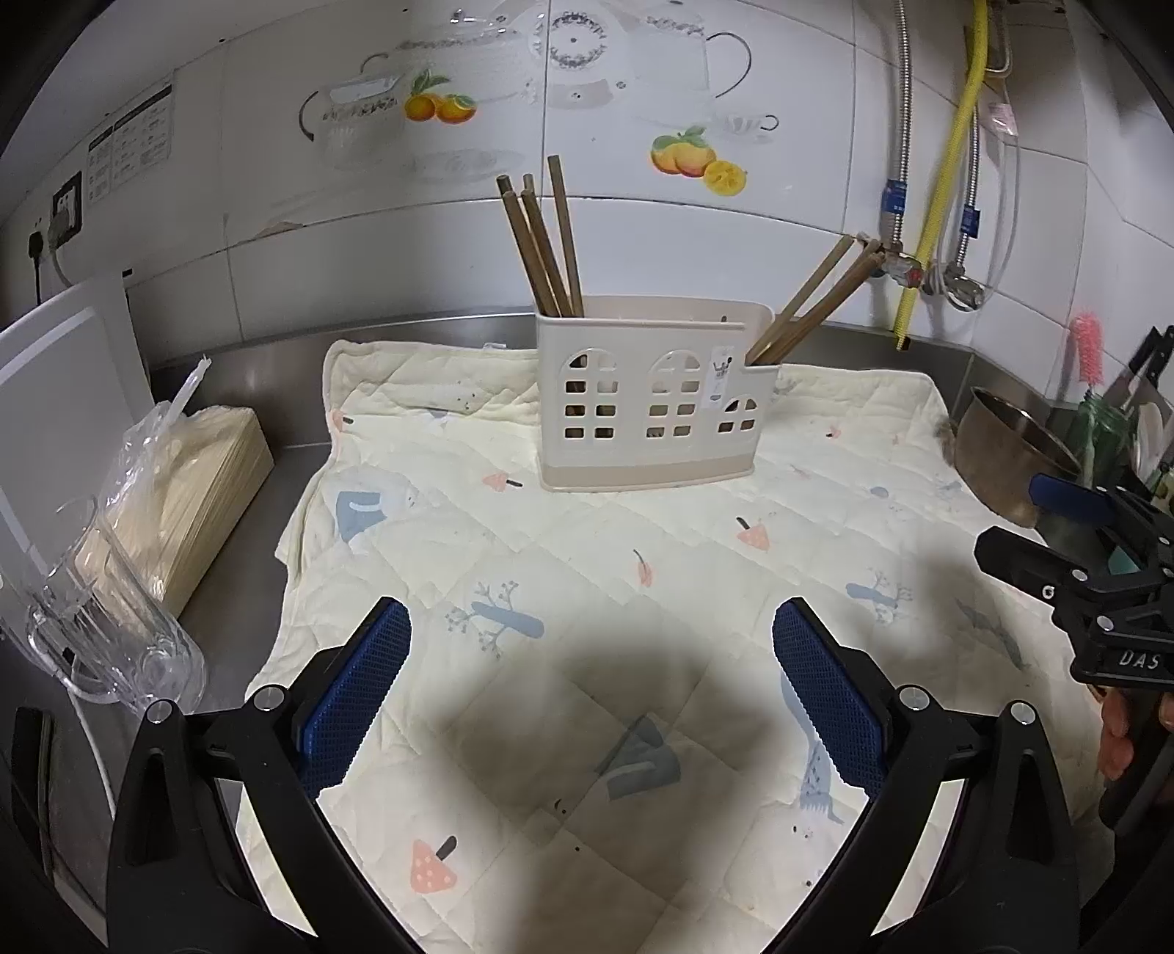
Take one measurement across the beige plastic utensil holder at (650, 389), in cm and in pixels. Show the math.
Actual span ≈ 15.6 cm
Opposite edges: (657, 297), (660, 486)
Span in pixels = √((660 − 657)² + (486 − 297)²) = 189 px
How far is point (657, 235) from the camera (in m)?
0.389
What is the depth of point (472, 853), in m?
0.143
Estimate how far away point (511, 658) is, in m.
0.237
